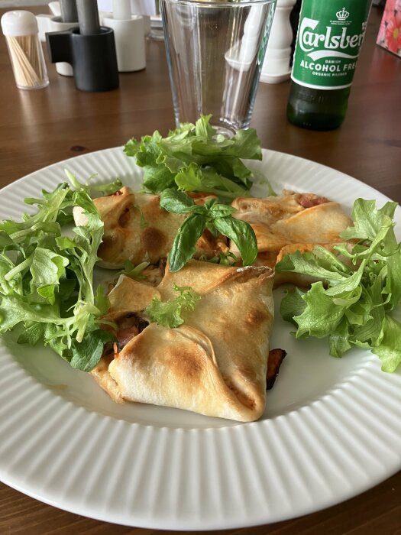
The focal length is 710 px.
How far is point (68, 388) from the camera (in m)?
0.445
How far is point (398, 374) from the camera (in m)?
0.440
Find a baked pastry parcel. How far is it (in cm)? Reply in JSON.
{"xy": [195, 345], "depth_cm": 43.6}
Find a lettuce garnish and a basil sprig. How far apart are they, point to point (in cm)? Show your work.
Lettuce garnish: pixel (197, 159), depth ≈ 59.0 cm
Basil sprig: pixel (202, 222), depth ≈ 48.0 cm
Difference in the image plane ≈ 5.9 cm
Depth difference = 59.0 - 48.0 = 11.0 cm
Straight-line distance = sqrt(difference in the image plane^2 + depth difference^2) = sqrt(5.9^2 + 11.0^2) = 12.5 cm
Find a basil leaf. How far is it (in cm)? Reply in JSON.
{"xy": [185, 241], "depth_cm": 47.2}
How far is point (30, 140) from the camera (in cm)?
68.8
